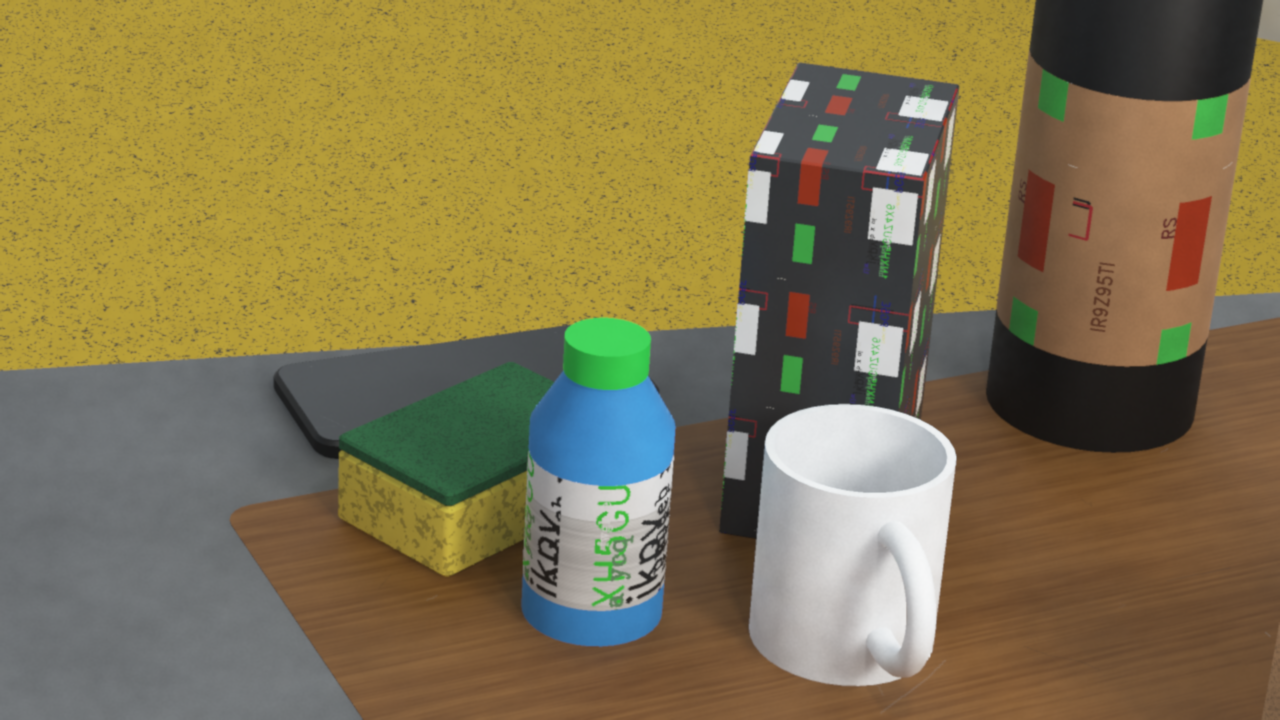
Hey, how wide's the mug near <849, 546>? About 6.5 cm, judging by the image.
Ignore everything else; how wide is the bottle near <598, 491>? Probably around 5.0 cm.
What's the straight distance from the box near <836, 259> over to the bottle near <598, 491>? It comes to 12.6 cm.
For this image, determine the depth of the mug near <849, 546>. About 99.8 cm from the camera.
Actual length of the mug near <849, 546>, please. 10.1 cm or so.
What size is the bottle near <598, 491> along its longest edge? It's about 11.8 cm long.
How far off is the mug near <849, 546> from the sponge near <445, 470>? Approximately 16.2 cm.
